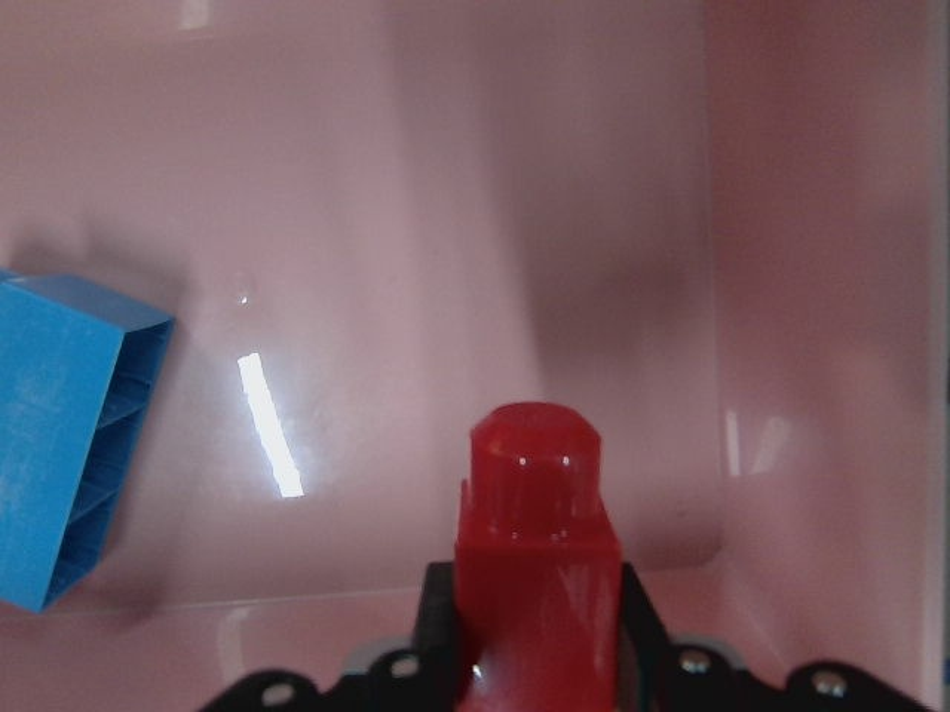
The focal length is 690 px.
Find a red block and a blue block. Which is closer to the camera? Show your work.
Red block: pixel (536, 548), depth: about 13.0 cm
Blue block: pixel (80, 344), depth: about 19.2 cm
Compare the depths: 13.0 < 19.2
Answer: red block
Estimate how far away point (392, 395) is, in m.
0.231
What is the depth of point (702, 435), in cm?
22.9
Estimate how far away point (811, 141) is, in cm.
16.2
